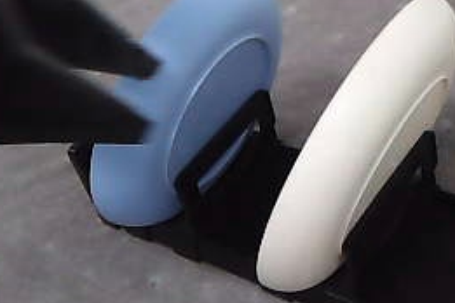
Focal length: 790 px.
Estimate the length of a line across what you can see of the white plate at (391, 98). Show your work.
Actual size: about 18.4 cm
Edge pixels: (264, 285), (452, 10)
Size in the image = sqrt((452 - 264)^2 + (285 - 10)^2) = 333 px
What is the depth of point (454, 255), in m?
0.511
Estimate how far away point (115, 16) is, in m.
0.882
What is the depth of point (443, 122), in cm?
61.9
